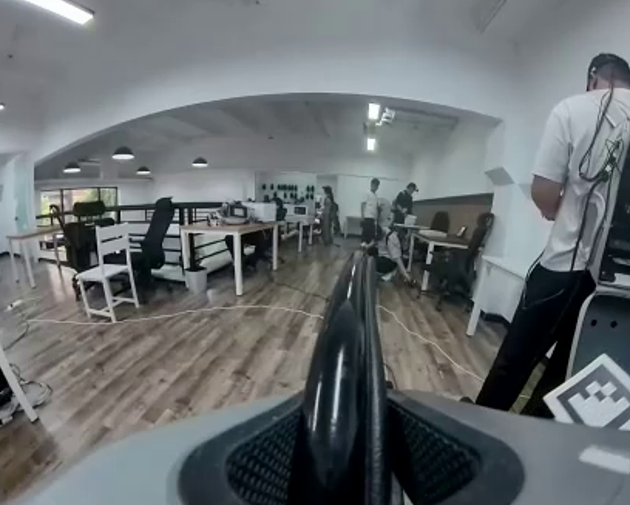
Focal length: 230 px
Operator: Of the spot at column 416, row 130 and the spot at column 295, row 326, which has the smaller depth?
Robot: The spot at column 295, row 326, by the look of it.
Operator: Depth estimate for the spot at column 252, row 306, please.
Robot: 241 centimeters.
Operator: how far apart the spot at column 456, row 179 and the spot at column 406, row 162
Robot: Best guess: 182 centimeters.
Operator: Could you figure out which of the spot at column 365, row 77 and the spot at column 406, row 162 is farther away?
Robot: Probably the spot at column 406, row 162.
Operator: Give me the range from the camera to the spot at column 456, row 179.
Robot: I'd estimate 367 centimeters.
